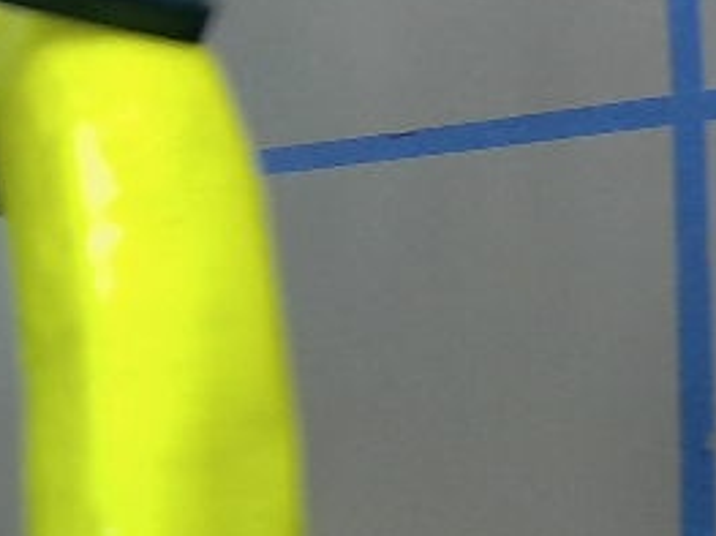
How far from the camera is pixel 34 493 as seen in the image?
17.6 cm

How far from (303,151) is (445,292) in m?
0.079

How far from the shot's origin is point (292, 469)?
0.176 m

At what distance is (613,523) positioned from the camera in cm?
37.3

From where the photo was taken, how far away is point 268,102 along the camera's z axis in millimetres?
465

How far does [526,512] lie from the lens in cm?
38.4

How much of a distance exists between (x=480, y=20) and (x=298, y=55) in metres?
0.071

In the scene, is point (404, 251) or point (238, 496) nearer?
point (238, 496)

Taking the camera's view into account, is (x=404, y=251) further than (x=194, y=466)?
Yes

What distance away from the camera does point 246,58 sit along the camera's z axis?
47.4cm

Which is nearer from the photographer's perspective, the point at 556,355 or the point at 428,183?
the point at 556,355

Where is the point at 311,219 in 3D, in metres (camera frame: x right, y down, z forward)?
(-0.016, -0.017, 0.443)

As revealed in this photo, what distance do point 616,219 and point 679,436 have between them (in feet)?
0.229

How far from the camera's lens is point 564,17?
42.3cm

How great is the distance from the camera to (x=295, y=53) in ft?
1.529

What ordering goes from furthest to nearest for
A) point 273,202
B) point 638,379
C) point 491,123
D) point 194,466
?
1. point 273,202
2. point 491,123
3. point 638,379
4. point 194,466

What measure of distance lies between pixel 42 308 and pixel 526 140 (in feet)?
0.865

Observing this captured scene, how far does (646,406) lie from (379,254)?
103 millimetres

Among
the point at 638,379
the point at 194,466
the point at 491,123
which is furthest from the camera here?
the point at 491,123

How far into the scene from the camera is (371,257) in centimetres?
42.9

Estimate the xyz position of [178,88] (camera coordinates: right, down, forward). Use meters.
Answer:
(-0.026, -0.026, 0.181)

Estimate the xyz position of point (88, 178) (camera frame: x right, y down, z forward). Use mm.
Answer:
(-38, -13, 174)

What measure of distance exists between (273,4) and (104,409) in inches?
13.02
